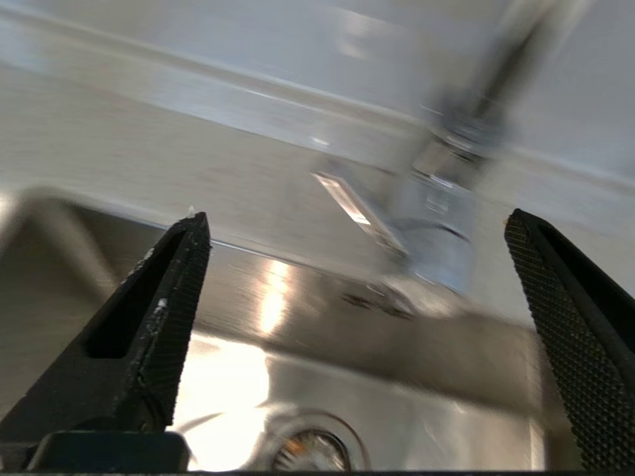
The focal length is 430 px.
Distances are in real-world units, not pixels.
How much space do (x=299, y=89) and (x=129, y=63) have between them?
0.124m

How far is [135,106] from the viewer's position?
13.12 inches

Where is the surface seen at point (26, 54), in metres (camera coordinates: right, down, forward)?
(-0.213, -0.134, 0.316)

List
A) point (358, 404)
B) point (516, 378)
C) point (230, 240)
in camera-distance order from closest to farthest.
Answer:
point (230, 240) < point (516, 378) < point (358, 404)

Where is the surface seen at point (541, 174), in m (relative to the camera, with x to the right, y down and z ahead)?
(0.165, -0.047, 0.315)

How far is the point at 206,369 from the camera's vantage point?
46.3 cm

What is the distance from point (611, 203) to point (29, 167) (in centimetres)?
42.4

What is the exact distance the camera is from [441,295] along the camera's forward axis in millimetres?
225

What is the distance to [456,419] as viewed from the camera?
0.475 meters

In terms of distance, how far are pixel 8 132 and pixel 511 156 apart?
1.180 feet

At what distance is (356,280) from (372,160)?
0.096m

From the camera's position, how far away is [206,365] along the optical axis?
46.4 centimetres

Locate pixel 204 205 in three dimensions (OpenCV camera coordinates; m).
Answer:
(-0.081, -0.023, 0.305)

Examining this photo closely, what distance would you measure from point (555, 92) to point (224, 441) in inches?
16.52

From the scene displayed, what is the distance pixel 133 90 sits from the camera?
1.071ft

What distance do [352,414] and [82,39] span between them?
41.9cm

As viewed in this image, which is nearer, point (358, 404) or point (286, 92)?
point (286, 92)

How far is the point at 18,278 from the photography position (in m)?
0.303

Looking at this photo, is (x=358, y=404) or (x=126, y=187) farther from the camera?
(x=358, y=404)

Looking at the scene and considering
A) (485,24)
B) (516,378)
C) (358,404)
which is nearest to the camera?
(485,24)

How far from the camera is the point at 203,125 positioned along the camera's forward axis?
1.101 feet

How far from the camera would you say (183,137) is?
32.8 centimetres

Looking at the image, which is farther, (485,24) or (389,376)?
(389,376)
